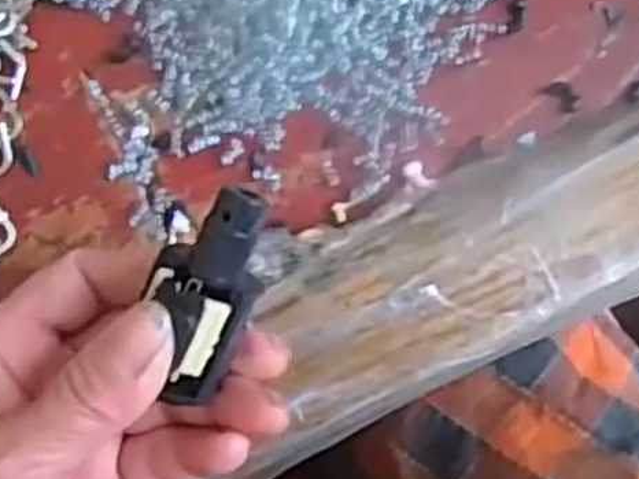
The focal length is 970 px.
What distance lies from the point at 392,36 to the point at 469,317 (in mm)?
84

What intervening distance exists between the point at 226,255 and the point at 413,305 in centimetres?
6.9

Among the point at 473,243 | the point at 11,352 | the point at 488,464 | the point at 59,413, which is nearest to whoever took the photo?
the point at 59,413

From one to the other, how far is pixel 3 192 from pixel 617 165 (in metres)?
0.179

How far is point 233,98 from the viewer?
28.5 centimetres

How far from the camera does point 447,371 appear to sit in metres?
0.276

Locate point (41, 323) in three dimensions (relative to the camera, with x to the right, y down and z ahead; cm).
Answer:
(-7.0, 2.1, 24.2)

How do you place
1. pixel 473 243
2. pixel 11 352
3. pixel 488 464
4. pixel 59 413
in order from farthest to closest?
pixel 488 464 > pixel 473 243 > pixel 11 352 > pixel 59 413

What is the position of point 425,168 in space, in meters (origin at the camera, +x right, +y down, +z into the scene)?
(0.031, -0.021, 0.288)

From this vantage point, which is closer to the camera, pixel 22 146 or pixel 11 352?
pixel 11 352

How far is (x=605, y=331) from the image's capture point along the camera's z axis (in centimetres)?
41.4

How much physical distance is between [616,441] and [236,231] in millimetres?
212

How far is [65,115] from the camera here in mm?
292

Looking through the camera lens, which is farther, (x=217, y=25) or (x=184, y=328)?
(x=217, y=25)

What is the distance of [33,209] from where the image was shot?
0.292 m

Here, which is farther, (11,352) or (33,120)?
(33,120)

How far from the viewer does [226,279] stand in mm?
227

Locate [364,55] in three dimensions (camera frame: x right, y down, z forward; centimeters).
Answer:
(1.3, -5.3, 28.5)

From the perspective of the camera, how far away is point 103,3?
28.8cm

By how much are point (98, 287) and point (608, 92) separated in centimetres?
15.7

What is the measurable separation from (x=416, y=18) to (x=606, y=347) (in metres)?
0.185

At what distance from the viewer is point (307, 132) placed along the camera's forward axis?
0.292 metres

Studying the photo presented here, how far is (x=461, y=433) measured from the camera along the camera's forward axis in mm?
386
